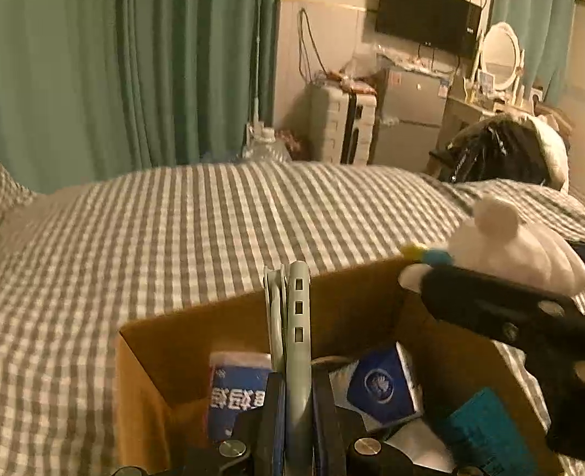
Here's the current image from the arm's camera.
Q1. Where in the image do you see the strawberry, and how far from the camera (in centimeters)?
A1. Strawberry not found

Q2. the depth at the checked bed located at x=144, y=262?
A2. 35.5 cm

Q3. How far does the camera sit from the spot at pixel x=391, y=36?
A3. 177.6 cm

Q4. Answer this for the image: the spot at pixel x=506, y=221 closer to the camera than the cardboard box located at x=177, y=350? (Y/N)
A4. Y

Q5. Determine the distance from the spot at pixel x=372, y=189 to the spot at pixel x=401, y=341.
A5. 29.2 cm

